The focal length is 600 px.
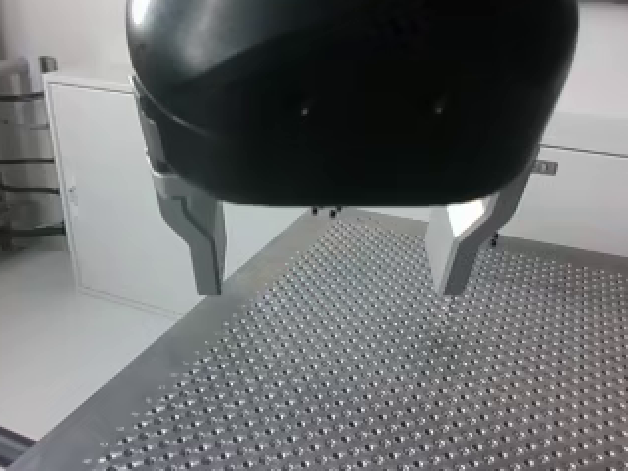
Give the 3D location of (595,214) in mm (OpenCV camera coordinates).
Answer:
(602, -44, 1339)

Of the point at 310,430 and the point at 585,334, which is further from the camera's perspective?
the point at 585,334

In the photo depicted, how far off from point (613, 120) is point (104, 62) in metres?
1.50

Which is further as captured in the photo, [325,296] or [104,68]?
[104,68]

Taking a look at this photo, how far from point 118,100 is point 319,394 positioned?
1363mm

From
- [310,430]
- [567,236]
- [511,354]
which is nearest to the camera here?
[310,430]

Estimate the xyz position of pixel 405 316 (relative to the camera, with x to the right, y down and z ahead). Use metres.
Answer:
(0.103, 0.091, 0.683)

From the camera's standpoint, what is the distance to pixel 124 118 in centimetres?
170.3

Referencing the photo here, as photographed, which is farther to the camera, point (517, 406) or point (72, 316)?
point (72, 316)

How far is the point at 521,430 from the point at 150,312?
162.9 cm

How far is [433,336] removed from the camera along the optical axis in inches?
25.56

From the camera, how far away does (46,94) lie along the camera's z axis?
5.829ft

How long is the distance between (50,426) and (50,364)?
278mm

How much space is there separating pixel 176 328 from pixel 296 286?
0.16 meters

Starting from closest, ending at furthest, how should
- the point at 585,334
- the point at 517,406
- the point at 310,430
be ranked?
the point at 310,430 < the point at 517,406 < the point at 585,334

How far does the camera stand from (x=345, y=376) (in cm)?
57.6

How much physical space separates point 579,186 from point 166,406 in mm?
1097

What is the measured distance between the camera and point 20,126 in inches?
86.21

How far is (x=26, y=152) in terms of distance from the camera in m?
2.23

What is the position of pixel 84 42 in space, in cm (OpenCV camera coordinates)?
(-75.2, -63.1, 197.9)

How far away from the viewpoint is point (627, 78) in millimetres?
1416

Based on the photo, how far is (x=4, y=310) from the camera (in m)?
2.02

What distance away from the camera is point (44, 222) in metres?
2.34
